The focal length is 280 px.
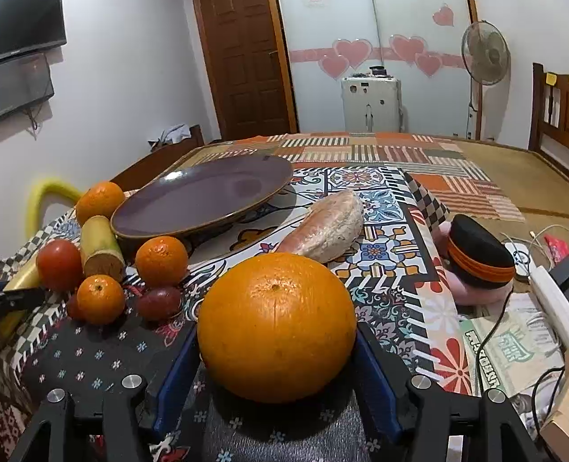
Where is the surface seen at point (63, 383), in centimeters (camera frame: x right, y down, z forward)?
(-13.1, 8.6, 10.5)

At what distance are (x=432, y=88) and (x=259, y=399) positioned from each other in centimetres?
225.1

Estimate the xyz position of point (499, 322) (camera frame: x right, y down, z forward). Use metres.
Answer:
(0.295, 0.114, 0.278)

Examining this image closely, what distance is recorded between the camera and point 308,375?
0.078 m

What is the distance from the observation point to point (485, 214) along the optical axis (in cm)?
54.7

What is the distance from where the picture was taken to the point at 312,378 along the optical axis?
0.260 feet

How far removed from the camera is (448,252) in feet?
1.228

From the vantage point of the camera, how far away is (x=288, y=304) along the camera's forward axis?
0.286 ft

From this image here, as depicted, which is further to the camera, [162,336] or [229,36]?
[229,36]

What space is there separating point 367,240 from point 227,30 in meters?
2.945

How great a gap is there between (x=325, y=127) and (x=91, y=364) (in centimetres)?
217.9

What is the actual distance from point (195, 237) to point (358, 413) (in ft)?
0.610

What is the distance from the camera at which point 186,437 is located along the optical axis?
0.086 m

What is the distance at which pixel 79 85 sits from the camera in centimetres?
113.5

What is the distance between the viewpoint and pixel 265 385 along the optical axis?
0.076m

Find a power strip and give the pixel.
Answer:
[554, 294]

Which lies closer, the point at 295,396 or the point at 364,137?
the point at 295,396

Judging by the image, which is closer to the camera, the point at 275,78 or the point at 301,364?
the point at 301,364
